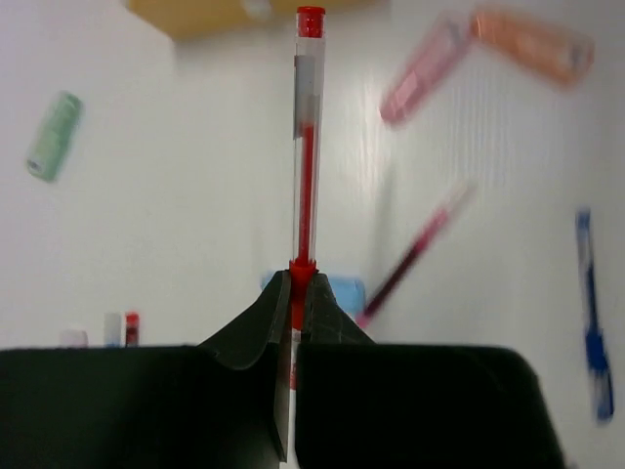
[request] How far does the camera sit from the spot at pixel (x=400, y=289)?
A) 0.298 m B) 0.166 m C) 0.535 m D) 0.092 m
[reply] A) 0.298 m
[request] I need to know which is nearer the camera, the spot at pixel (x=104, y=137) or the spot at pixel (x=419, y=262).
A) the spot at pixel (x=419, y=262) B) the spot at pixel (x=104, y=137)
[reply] A) the spot at pixel (x=419, y=262)
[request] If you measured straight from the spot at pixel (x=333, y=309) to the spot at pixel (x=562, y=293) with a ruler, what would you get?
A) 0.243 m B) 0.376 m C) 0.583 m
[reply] A) 0.243 m
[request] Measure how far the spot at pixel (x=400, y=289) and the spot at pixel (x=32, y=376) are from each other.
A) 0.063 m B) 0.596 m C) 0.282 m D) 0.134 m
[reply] C) 0.282 m
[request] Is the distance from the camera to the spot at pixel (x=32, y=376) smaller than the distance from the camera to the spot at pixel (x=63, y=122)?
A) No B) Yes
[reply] B) Yes
